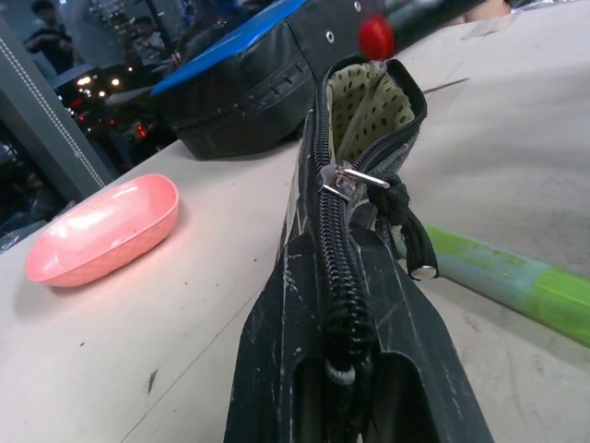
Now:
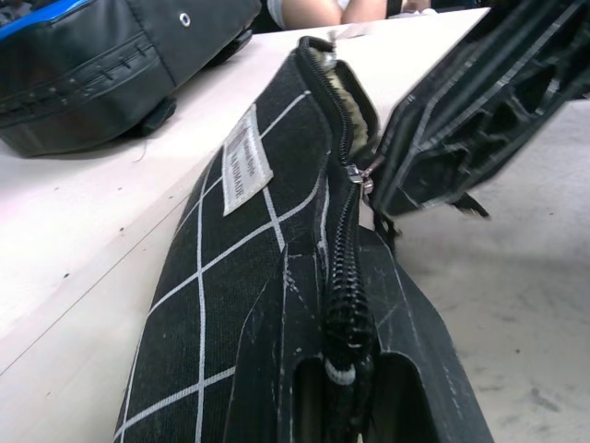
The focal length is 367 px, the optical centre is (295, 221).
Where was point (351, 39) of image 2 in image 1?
[483, 36]
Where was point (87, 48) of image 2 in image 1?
[262, 70]
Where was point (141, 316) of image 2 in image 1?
hidden
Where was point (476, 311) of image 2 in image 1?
out of view
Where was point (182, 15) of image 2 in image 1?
[328, 33]
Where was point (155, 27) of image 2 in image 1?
[309, 46]
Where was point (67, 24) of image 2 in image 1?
[251, 53]
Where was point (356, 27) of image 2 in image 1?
[485, 24]
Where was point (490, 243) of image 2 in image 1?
out of view
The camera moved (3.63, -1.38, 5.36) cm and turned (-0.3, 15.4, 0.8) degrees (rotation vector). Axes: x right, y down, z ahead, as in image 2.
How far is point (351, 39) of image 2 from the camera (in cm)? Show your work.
Same point in image 1: (483, 36)
Lens distortion: small
With the camera's turn undone = (483, 36) rotated by (0.3, -15.4, -0.8) degrees = (369, 49)
Parallax in x = 369 - 351 = 18 px
Pixels from centre = 369 - 295 = 74 px
Depth = (focal length * move right - pixels from centre * move ahead) / parallax = (367 * 3.63 - 74 * 5.36) / 18 = (1332.21 - 396.64) / 18 = 935.57 / 18 = 52.0 cm
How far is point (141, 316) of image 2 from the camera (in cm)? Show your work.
Same point in image 1: hidden, so can't triangulate
Depth ~ 17.4 cm
